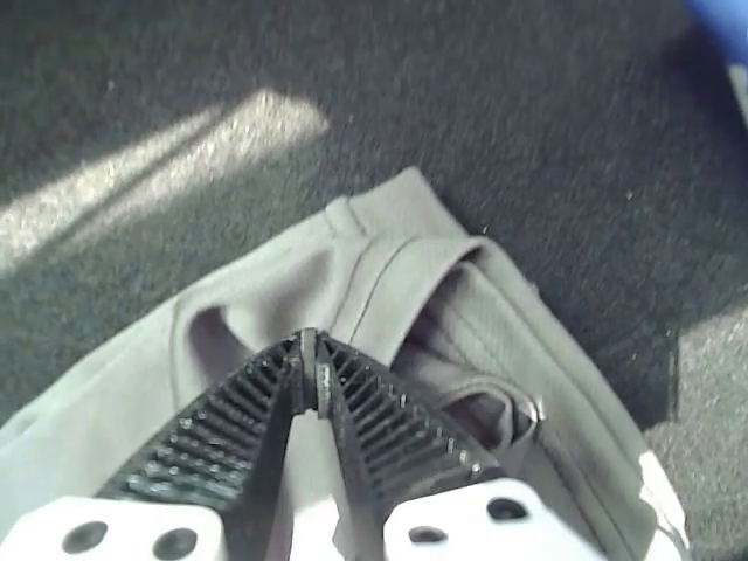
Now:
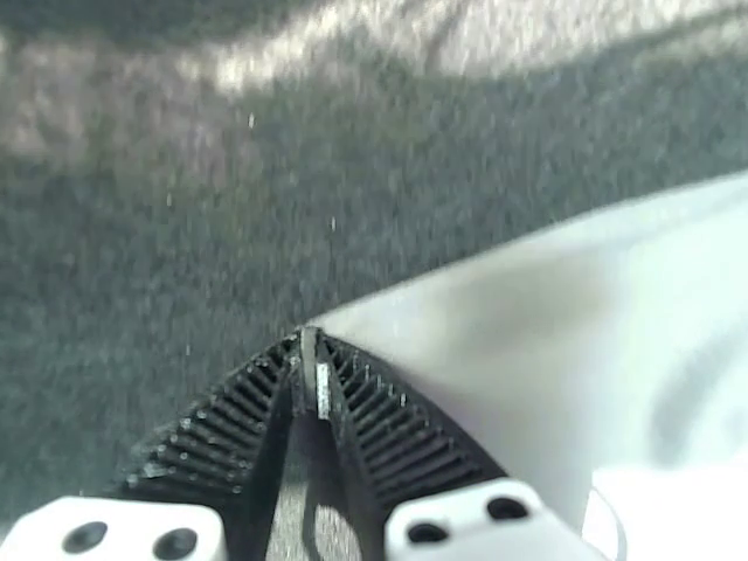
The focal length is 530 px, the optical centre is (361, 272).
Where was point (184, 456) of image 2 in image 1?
on the gripper
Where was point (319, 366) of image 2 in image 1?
moved
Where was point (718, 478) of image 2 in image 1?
out of view
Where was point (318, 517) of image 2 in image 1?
out of view
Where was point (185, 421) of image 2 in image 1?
on the gripper
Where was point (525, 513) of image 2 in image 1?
on the gripper
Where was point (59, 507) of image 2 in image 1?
on the gripper
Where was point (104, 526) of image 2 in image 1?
on the gripper
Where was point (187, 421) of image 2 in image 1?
on the gripper
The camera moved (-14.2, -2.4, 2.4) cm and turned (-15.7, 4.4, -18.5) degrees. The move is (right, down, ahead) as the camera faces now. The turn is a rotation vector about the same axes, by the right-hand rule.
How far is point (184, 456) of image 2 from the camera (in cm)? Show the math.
In image 1: it moves with the camera, so can't triangulate
Depth by eye ≈ 8.9 cm
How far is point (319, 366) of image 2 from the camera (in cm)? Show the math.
In image 1: it moved, so can't triangulate
Depth by eye ≈ 12.2 cm
